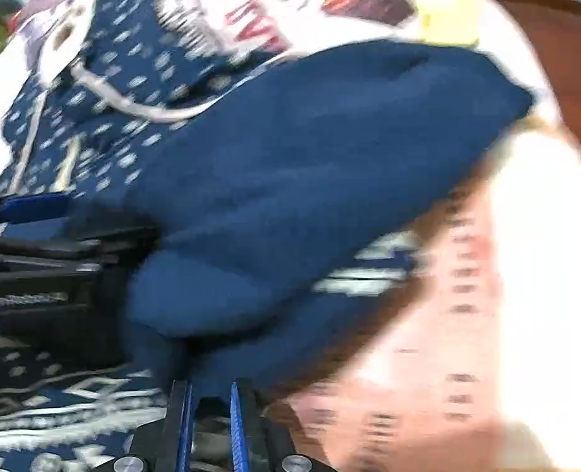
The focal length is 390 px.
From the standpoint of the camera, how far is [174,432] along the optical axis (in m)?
0.081

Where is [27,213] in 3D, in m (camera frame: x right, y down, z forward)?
(-0.168, -0.020, 0.210)

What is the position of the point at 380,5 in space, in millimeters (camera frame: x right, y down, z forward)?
(94, -214, 309)

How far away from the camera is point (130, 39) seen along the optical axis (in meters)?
0.294

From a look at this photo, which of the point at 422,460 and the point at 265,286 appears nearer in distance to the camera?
the point at 422,460

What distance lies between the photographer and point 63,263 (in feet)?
0.433

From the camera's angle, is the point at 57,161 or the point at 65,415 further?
the point at 57,161

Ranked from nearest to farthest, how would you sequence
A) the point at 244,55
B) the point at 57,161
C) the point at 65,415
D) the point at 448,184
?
the point at 65,415 < the point at 448,184 < the point at 244,55 < the point at 57,161

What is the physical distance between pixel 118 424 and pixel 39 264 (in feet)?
0.232

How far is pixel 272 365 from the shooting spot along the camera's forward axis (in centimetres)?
13.7

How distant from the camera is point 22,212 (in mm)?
207

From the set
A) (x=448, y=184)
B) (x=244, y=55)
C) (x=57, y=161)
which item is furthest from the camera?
(x=57, y=161)

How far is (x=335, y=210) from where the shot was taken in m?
0.154

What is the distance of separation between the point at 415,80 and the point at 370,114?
38mm

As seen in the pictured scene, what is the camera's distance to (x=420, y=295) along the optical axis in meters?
0.154

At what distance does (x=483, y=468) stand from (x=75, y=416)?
166 millimetres

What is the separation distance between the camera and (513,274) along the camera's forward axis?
0.152m

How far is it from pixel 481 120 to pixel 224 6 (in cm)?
23.7

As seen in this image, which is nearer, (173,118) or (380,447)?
(380,447)

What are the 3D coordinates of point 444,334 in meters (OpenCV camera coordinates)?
(0.063, 0.037, 0.144)

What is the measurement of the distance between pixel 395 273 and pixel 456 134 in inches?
3.02

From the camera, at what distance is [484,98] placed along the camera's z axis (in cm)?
18.0

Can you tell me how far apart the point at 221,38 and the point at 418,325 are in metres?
0.260
